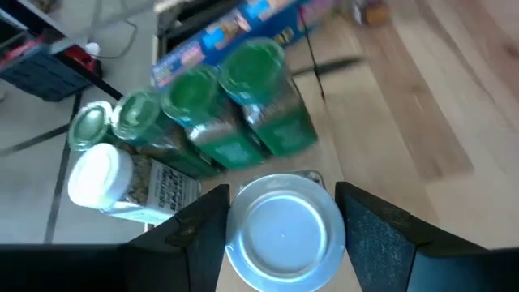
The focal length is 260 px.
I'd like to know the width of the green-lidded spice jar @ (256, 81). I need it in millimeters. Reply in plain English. The breadth of the green-lidded spice jar @ (256, 81) is about 39 millimeters.
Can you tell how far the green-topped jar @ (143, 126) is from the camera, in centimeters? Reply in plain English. The camera sees the green-topped jar @ (143, 126) at a depth of 17.6 centimeters.
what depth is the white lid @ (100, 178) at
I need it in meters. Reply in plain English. Seen from the camera, the white lid @ (100, 178) lies at a depth of 0.170 meters.
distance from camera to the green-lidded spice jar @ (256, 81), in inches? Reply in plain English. The camera is separated from the green-lidded spice jar @ (256, 81) by 6.3 inches.
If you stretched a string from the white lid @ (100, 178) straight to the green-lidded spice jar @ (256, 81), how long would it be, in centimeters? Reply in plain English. In the real scene, the white lid @ (100, 178) and the green-lidded spice jar @ (256, 81) are separated by 11.9 centimeters, point to point.
